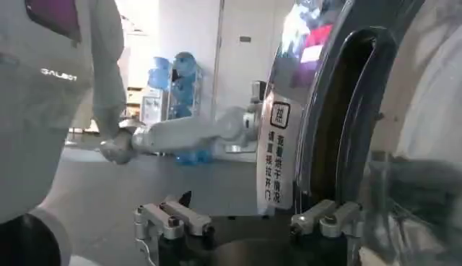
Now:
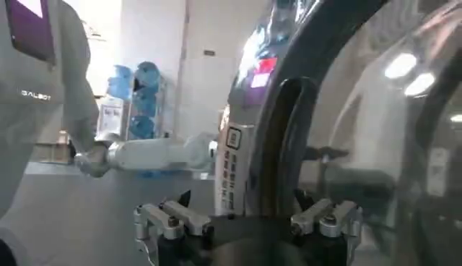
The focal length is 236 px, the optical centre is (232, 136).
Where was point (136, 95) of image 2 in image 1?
[175, 86]
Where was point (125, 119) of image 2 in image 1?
[165, 109]
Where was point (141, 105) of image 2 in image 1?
[179, 95]
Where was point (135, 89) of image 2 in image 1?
[173, 80]
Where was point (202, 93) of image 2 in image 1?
[238, 81]
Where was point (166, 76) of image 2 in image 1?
[202, 65]
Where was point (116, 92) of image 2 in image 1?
[156, 83]
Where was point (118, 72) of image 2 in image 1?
[157, 64]
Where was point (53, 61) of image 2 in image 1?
[78, 37]
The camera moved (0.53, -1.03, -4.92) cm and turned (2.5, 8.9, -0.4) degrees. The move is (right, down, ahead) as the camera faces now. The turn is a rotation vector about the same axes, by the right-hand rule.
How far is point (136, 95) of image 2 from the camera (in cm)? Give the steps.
Same point in image 1: (175, 86)
Lens distortion: small
Without the rotation = (175, 86) rotated by (-2.5, -8.9, 0.4) degrees = (135, 94)
Parallax in x = 135 - 136 = -1 px, too small to triangulate
Depth: about 299.5 cm
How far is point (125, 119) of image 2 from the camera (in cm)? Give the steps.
Same point in image 1: (165, 109)
Lens distortion: small
Without the rotation = (165, 109) rotated by (-2.5, -8.9, 0.4) degrees = (124, 118)
Parallax in x = 124 - 125 = -1 px, too small to triangulate
Depth: about 296.9 cm
